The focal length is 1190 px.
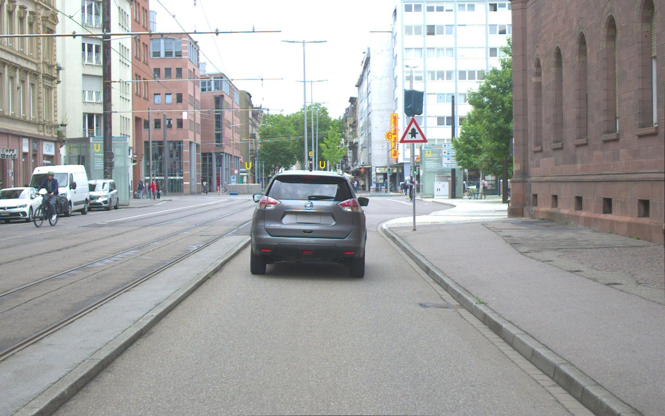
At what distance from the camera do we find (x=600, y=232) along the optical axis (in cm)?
2593

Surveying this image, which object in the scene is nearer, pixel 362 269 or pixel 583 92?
pixel 362 269

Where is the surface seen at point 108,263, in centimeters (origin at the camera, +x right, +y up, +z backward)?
(-350, -93, -1874)

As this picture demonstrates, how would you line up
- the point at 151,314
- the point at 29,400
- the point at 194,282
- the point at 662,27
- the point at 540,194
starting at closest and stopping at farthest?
the point at 29,400, the point at 151,314, the point at 194,282, the point at 662,27, the point at 540,194

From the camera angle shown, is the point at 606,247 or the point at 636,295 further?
the point at 606,247

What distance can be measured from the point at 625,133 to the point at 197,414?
69.8ft

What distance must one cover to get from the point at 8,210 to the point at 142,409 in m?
35.5

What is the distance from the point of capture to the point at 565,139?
34239mm

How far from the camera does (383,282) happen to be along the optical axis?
1713 cm

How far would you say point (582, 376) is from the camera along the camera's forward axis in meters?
8.64

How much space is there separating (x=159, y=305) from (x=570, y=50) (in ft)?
79.3

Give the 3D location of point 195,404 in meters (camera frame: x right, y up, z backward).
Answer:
(-0.87, -1.29, -7.70)

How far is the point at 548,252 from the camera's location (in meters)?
20.7

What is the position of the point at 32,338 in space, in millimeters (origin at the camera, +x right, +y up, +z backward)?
(-2580, -1157, -10264)

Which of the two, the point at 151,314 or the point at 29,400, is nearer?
the point at 29,400

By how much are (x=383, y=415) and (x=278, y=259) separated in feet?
36.3

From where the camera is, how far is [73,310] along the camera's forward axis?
487 inches

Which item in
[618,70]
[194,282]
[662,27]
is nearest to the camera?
[194,282]

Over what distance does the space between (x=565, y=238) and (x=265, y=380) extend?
16315mm

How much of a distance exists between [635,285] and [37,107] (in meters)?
56.5

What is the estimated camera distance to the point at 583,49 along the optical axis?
3193 centimetres

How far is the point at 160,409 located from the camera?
24.4 ft

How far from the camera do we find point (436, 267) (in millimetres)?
20483
